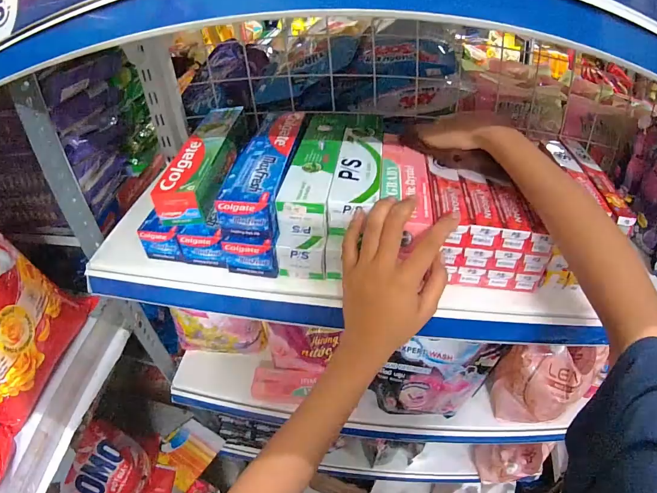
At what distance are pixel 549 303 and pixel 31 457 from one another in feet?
2.158

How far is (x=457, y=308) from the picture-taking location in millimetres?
339

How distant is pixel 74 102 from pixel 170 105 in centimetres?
16.6

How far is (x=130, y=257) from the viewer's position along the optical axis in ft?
1.315

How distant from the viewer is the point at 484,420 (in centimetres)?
55.6

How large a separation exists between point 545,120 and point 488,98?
0.344 ft

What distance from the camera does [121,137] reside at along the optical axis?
517 mm

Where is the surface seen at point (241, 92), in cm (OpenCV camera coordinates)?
(-13.9, -26.0, 57.3)

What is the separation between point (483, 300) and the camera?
34.3 centimetres

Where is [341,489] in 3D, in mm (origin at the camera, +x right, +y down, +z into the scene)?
(71, 784, 1018)

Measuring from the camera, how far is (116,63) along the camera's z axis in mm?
435

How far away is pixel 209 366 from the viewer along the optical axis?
628mm

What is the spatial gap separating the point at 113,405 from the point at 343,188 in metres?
0.649

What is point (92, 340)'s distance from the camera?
1.503 feet

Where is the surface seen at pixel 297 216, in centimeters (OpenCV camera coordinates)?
(-2.9, -2.8, 34.2)

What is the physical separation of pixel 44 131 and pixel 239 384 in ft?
1.767

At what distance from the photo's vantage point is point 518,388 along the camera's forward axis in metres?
0.498
